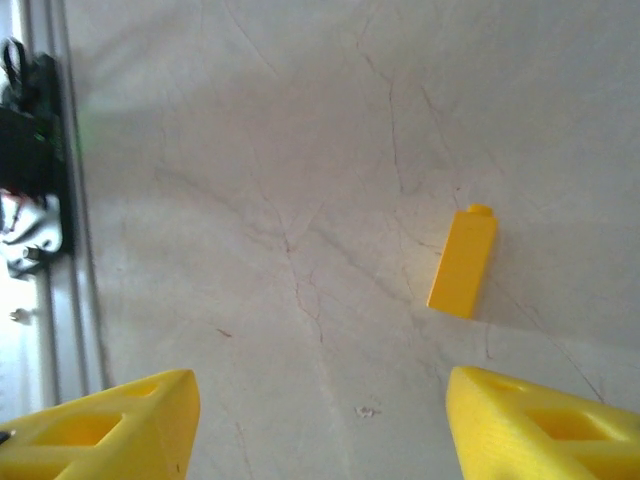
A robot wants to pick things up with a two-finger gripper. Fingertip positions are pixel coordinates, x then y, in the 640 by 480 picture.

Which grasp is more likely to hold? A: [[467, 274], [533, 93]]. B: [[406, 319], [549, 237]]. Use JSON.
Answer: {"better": "B", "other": "finger_hits_object"}

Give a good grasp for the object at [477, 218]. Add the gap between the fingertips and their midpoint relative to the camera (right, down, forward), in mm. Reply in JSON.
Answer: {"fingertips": [[424, 251], [520, 277]], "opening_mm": 39, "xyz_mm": [65, 9, 164]}

